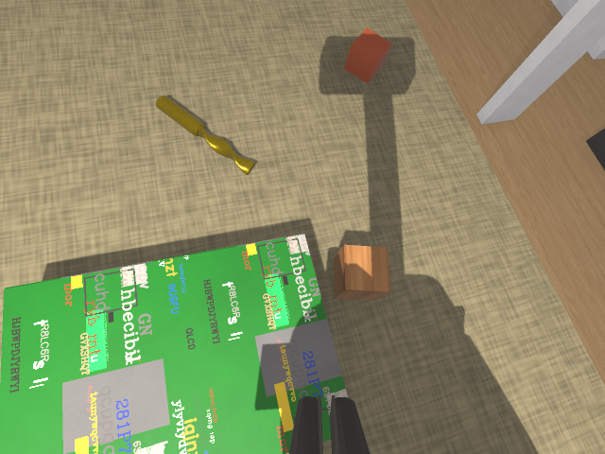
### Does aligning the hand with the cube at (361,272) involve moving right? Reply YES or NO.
YES.

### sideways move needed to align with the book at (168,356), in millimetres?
Left by 81 millimetres.

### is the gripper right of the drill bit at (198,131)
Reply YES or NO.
YES.

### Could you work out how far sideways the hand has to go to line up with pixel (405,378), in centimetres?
Right by 6.2 centimetres.

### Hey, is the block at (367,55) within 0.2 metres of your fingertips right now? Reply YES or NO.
NO.

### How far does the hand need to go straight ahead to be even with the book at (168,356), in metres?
About 0.063 metres.

